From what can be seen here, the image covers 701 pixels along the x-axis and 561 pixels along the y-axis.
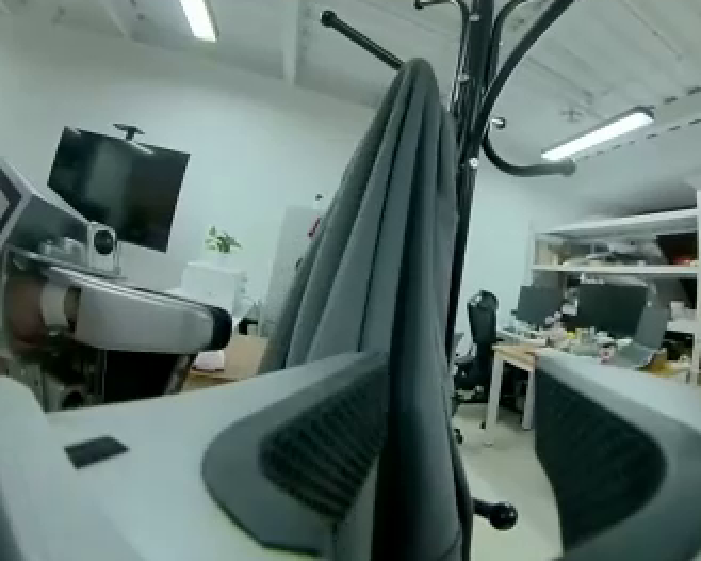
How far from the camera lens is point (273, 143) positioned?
110.56 inches

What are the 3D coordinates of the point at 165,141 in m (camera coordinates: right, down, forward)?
(-1.698, -1.100, 2.673)

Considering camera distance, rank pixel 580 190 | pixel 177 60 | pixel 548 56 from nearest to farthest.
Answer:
pixel 548 56 → pixel 177 60 → pixel 580 190

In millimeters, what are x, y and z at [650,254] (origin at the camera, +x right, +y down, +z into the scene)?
(3771, -120, 2966)

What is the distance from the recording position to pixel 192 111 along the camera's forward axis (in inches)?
105.69

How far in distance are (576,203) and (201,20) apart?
4.201 meters

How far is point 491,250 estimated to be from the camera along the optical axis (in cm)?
305.1

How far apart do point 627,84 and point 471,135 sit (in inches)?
102.86

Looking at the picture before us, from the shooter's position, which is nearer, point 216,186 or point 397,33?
point 397,33

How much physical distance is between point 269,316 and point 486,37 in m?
2.262

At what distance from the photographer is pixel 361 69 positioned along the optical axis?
2.555 meters

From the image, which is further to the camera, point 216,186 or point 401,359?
point 216,186

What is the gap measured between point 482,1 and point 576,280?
3567 millimetres

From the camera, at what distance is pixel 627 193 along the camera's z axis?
2715 millimetres

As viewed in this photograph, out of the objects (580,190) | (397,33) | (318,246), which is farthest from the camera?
(580,190)

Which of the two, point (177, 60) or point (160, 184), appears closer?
point (160, 184)

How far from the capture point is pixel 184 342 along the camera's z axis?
174 mm

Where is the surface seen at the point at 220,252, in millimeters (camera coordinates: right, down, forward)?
(-830, -152, 2124)

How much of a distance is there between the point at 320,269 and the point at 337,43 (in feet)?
9.231

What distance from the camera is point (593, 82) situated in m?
1.658

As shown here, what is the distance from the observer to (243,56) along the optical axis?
8.765 feet

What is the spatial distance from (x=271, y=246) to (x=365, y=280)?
9.141ft

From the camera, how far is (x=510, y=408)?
8.937 feet
